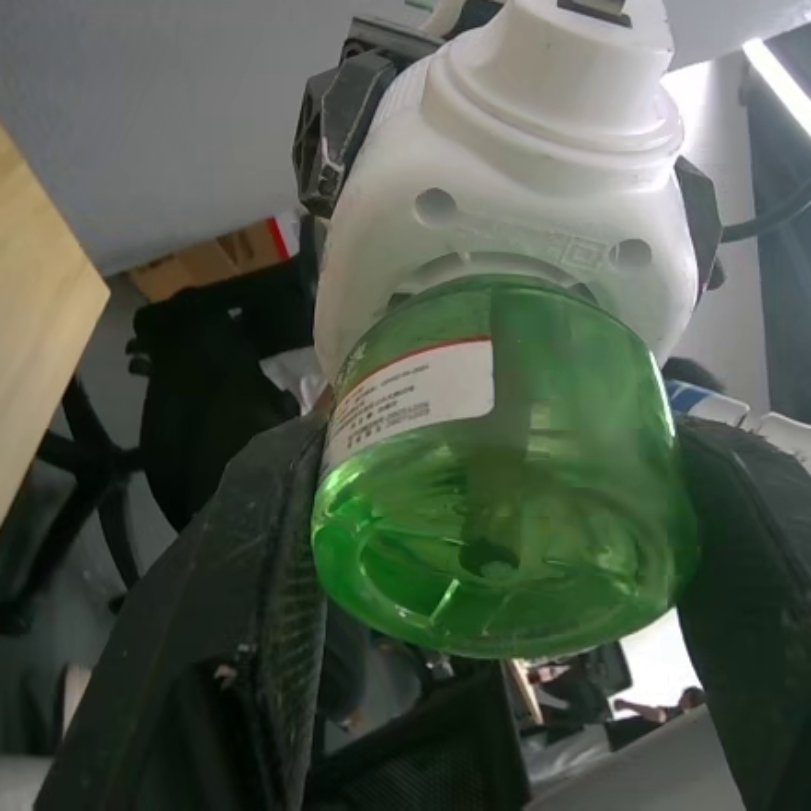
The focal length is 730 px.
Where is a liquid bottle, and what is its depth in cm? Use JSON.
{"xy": [495, 482], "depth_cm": 7.2}
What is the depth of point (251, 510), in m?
0.073
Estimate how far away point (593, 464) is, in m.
0.071
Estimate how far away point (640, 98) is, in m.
0.086
